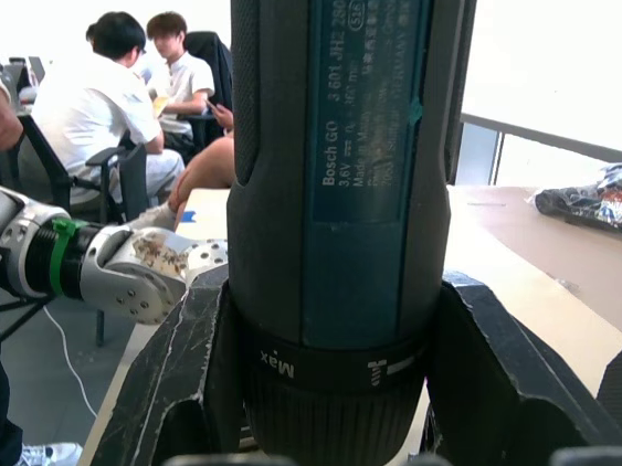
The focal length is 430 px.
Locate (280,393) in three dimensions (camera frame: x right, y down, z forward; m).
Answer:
(-0.005, 0.028, 0.077)

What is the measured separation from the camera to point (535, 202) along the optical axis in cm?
64.4

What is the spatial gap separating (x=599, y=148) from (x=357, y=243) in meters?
1.120

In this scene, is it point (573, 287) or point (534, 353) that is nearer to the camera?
point (534, 353)

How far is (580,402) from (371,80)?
0.167 ft

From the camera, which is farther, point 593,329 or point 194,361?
point 593,329

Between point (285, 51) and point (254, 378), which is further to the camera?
point (254, 378)

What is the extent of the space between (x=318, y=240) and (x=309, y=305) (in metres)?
0.011

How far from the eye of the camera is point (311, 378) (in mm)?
73

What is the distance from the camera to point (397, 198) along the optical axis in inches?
2.47

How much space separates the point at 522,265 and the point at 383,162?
0.468m

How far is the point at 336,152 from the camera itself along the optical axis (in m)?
0.060

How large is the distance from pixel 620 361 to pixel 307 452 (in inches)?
4.07

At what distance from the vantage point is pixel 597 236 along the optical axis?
0.562 m

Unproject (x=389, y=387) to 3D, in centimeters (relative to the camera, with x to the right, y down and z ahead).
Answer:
(1.4, 2.7, 7.5)

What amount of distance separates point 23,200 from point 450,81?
318mm

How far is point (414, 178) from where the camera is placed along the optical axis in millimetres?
63

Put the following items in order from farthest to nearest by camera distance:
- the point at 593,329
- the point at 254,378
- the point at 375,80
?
1. the point at 593,329
2. the point at 254,378
3. the point at 375,80

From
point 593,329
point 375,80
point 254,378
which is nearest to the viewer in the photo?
point 375,80

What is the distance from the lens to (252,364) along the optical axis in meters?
0.078

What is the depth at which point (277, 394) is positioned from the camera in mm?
77

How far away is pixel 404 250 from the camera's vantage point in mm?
66

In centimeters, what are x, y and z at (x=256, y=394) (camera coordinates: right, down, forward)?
(-1.0, 3.0, 8.0)
